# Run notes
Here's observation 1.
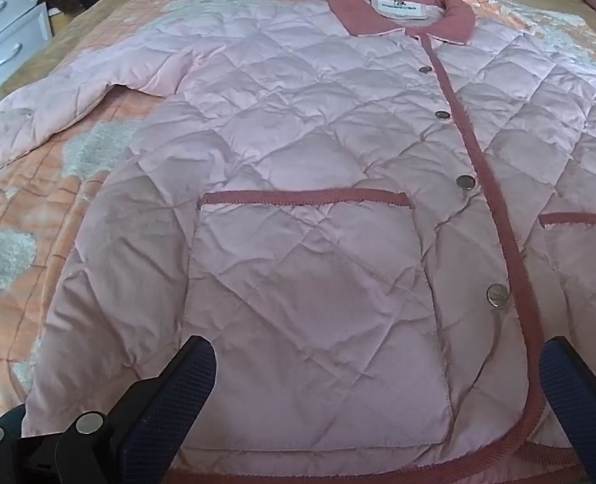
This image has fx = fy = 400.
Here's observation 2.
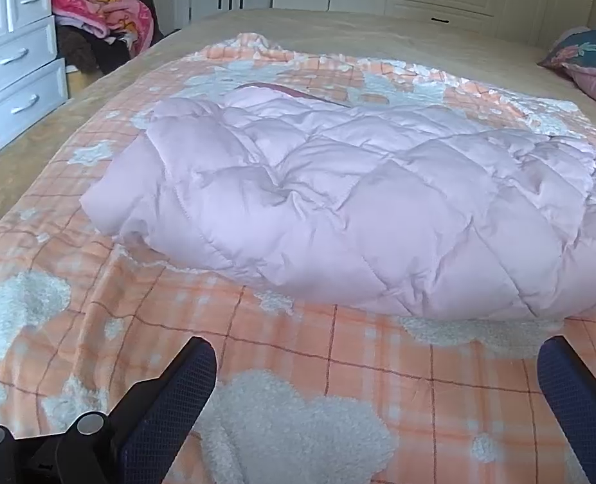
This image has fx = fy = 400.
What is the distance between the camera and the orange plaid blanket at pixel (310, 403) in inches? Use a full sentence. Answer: The range from the camera to the orange plaid blanket at pixel (310, 403) is 9.7 inches.
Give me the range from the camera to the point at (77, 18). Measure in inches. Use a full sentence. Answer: In camera coordinates, the point at (77, 18) has a depth of 53.3 inches.
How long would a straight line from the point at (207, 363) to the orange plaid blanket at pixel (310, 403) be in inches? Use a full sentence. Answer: Measured in 3D, the distance from the point at (207, 363) to the orange plaid blanket at pixel (310, 403) is 6.2 inches.
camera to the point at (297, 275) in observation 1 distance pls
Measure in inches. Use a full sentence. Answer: Seen from the camera, the point at (297, 275) in observation 1 lies at a depth of 9.0 inches.
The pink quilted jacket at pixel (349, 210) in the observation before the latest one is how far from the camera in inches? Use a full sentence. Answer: The camera is separated from the pink quilted jacket at pixel (349, 210) in the observation before the latest one by 9.9 inches.
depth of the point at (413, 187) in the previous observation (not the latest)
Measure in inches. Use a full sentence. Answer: The camera depth at the point at (413, 187) in the previous observation (not the latest) is 10.7 inches.
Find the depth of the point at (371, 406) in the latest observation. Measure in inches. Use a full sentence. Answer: From where the picture was taken, the point at (371, 406) in the latest observation is about 9.6 inches away.
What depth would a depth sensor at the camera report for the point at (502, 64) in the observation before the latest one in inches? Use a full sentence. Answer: The distance between the lens and the point at (502, 64) in the observation before the latest one is 16.6 inches.
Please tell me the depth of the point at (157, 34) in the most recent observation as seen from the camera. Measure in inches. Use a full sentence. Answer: The camera depth at the point at (157, 34) in the most recent observation is 83.5 inches.
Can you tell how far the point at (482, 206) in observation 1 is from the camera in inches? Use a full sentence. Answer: The point at (482, 206) in observation 1 has a depth from the camera of 10.3 inches.
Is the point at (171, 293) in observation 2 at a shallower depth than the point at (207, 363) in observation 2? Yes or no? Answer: no
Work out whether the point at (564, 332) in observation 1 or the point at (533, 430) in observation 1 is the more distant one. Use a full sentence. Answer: Out of the point at (564, 332) in observation 1 and the point at (533, 430) in observation 1, the one further from the camera is the point at (564, 332) in observation 1.
